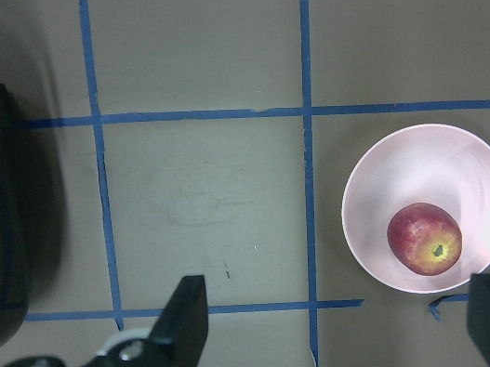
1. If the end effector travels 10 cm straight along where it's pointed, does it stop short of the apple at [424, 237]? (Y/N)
Y.
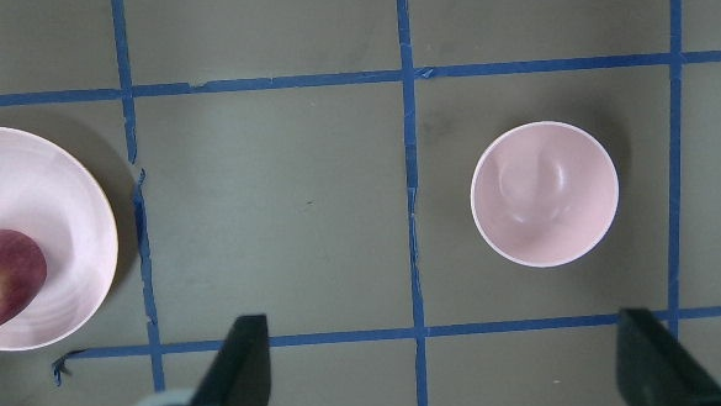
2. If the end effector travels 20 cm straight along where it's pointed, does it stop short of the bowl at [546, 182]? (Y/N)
Y.
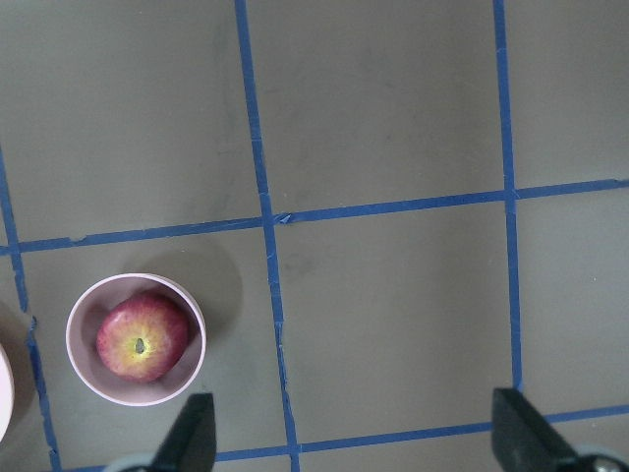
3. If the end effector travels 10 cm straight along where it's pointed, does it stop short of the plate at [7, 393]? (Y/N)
Y.
